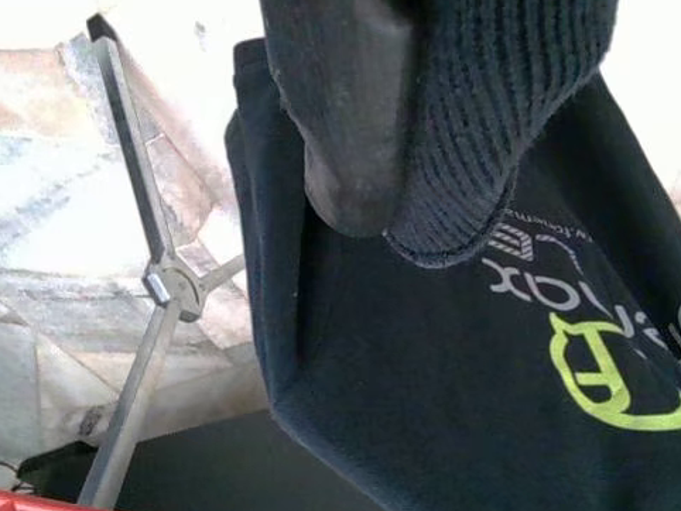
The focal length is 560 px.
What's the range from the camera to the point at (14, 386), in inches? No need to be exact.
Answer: 48 in
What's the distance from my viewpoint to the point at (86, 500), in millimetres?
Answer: 445 mm
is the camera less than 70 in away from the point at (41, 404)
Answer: yes
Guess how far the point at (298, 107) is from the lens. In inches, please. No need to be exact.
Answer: 3 in
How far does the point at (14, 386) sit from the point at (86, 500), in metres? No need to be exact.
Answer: 0.92 m
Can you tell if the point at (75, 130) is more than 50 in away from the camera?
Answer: no
